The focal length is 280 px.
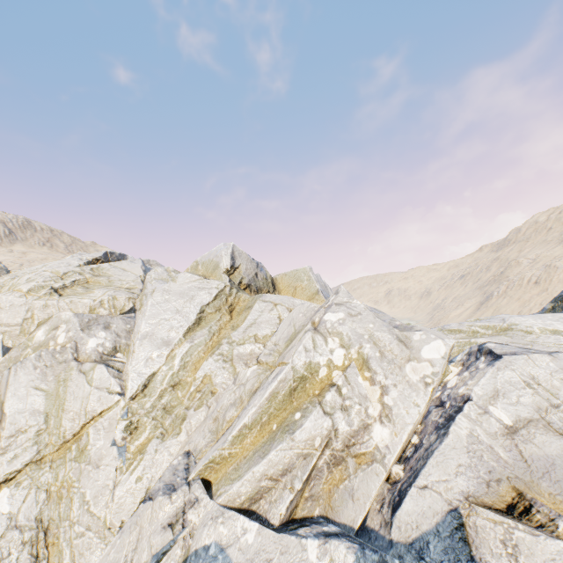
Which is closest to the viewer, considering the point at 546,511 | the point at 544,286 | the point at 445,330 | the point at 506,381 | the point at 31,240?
the point at 546,511

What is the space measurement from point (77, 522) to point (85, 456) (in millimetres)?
2083

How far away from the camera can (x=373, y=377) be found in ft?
25.7

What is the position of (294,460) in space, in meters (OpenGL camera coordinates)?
(0.32, -4.44, -6.99)

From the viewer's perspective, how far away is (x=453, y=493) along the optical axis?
5613mm

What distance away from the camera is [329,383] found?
8320 millimetres

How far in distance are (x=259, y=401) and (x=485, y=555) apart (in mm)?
5508

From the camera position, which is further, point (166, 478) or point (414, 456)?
point (166, 478)

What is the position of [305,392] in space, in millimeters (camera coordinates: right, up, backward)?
(735, -3382, -8555)

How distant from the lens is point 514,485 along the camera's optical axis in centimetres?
548

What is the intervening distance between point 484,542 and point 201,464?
22.3 feet

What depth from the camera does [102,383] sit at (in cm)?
1280

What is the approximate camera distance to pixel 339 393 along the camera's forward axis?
25.2 ft

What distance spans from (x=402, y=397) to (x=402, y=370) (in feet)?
2.80

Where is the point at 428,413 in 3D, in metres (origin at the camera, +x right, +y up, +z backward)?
(4.07, -3.63, -7.77)

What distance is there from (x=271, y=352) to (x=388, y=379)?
5.05 meters

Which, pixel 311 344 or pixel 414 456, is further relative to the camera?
pixel 311 344

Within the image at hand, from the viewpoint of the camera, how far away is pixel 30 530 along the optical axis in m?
10.3

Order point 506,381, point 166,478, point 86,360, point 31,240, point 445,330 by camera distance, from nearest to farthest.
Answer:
1. point 506,381
2. point 166,478
3. point 86,360
4. point 445,330
5. point 31,240

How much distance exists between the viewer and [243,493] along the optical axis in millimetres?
6812

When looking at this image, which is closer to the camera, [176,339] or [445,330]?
[176,339]

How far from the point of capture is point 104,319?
15961mm

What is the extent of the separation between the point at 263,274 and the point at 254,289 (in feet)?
6.56
